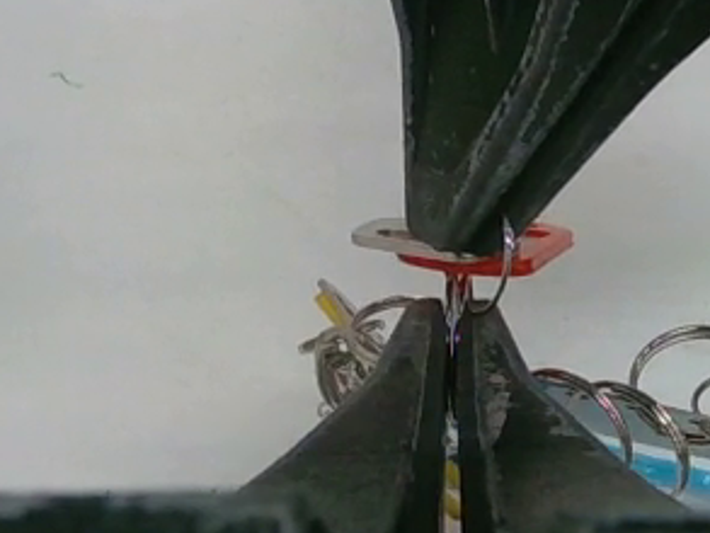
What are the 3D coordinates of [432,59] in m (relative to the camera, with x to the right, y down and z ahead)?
(0.010, -0.028, 0.125)

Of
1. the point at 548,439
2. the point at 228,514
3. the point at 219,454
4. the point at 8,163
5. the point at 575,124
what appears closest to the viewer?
the point at 228,514

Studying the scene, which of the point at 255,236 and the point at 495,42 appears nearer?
the point at 495,42

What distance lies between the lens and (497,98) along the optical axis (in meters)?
0.112

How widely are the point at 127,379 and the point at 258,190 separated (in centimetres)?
7.8

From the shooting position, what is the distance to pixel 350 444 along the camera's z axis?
0.303 ft

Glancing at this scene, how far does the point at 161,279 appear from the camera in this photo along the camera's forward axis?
33.2cm

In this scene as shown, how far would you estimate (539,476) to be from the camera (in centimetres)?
8.2

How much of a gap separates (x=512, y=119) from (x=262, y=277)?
22.2cm

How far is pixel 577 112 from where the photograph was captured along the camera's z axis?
0.109m

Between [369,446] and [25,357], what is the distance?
0.262 m

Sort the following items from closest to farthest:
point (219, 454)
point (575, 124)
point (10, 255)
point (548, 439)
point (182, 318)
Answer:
point (548, 439) < point (575, 124) < point (219, 454) < point (182, 318) < point (10, 255)

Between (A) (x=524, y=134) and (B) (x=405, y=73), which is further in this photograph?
(B) (x=405, y=73)

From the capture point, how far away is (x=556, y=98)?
103 millimetres

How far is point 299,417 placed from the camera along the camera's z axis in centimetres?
29.4

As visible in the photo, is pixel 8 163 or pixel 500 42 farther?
pixel 8 163

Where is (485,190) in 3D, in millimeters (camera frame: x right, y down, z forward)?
(16, -10, 117)

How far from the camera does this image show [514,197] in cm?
12.0

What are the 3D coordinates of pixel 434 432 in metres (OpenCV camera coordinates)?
(0.008, 0.016, 0.096)

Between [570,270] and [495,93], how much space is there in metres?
0.193

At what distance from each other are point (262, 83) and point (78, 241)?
8.9 centimetres

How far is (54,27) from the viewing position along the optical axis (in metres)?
0.410

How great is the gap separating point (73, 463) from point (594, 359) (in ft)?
0.531
